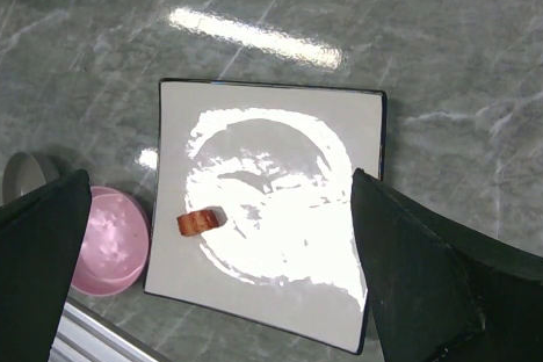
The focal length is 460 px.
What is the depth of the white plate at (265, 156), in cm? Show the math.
True span ≈ 21.0 cm
Opposite edges: (256, 320), (273, 87)
Span in pixels = √((273 - 256)² + (320 - 87)²) = 234 px
Distance = focal length · true span / span in pixels = 460 · 21.0 / 234 = 41.3 cm
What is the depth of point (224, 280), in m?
0.42
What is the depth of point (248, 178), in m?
0.42
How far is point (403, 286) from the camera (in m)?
0.10
